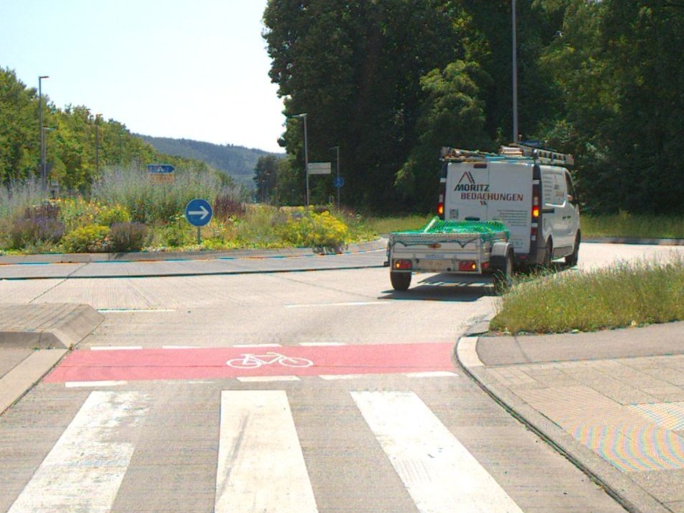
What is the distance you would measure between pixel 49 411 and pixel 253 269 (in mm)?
12767

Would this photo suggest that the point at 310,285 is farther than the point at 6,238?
No

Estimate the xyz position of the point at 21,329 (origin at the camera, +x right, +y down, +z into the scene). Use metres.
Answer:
(-3.23, 0.70, 11.65)

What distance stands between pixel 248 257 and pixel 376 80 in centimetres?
5128

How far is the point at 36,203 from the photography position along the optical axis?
29.6m

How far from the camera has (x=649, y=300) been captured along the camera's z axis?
13.6m

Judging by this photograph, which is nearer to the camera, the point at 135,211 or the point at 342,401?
the point at 342,401

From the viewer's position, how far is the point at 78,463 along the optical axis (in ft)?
21.8

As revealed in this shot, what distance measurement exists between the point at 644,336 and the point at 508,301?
1528mm

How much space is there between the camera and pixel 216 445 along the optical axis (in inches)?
281

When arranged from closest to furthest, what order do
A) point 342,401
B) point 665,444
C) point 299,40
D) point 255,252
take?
1. point 665,444
2. point 342,401
3. point 255,252
4. point 299,40

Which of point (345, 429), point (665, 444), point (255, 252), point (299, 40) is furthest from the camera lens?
point (299, 40)

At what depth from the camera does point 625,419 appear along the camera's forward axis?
7684 millimetres

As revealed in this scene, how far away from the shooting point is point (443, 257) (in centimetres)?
1664

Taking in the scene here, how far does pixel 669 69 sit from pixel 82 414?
41818mm

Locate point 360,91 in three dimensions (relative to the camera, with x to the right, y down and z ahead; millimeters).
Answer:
(1280, -10698, 78654)

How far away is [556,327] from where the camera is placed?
12649mm

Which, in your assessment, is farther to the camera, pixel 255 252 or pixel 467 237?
pixel 255 252

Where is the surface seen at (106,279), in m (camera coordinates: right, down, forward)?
(-4.04, 0.38, 19.84)

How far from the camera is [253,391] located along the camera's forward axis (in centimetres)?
900

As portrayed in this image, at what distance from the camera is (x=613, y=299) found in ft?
44.2

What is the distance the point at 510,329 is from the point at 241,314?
3.74 metres

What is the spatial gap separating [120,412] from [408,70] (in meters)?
64.4
